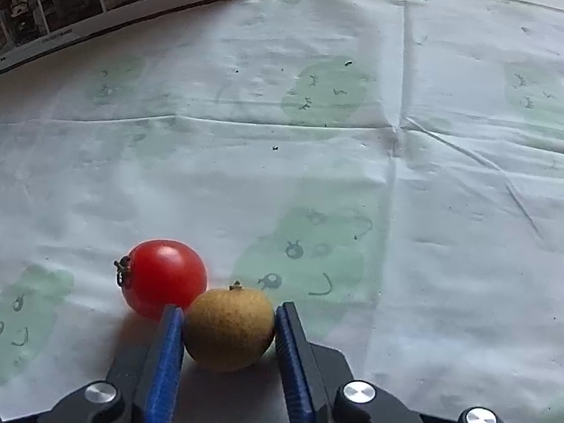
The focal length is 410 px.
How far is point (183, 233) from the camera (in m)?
0.165
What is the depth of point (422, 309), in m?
0.119
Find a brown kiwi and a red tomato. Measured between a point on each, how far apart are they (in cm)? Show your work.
Brown kiwi: at (227, 331), depth ≈ 11.1 cm
Red tomato: at (157, 272), depth ≈ 12.7 cm
Difference across the image ≈ 2.6 cm
Depth difference = 12.7 − 11.1 = 1.6 cm
Straight-line distance = √(difference across the image² + depth difference²) = √(2.6² + 1.6²) = 3.1 cm
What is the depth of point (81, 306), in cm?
15.2
